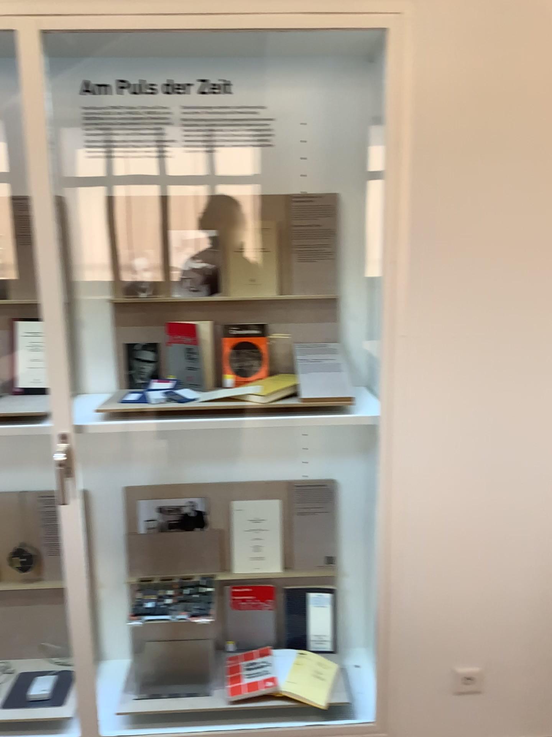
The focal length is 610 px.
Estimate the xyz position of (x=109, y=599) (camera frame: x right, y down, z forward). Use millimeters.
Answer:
(-576, 828, 2123)

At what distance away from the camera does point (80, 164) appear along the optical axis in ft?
6.09

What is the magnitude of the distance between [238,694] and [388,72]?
1.83m

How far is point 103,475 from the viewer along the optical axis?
6.75 feet

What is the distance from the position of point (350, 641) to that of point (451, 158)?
62.8 inches

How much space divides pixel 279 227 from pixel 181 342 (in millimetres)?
471

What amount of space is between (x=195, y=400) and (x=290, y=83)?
3.26ft

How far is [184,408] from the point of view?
170cm

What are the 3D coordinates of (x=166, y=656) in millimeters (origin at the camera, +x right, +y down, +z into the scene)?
(-385, 1052, 2172)

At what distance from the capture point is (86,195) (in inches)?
73.8

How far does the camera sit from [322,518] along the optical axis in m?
2.09

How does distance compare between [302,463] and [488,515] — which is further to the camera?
[302,463]

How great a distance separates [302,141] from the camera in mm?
1888

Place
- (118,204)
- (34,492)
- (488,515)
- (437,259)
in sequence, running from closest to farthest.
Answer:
(437,259), (488,515), (118,204), (34,492)

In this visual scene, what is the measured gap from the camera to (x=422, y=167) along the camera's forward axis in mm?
1549

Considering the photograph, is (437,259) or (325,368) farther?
(325,368)

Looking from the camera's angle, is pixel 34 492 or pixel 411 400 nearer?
pixel 411 400

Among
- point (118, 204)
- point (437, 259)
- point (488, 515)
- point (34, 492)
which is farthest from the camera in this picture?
point (34, 492)

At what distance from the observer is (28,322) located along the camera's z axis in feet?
6.04

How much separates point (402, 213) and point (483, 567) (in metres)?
1.04

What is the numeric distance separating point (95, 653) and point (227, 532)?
60 centimetres

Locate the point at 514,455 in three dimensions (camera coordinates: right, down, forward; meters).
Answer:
(0.68, 0.27, 1.72)

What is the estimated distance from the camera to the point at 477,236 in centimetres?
159
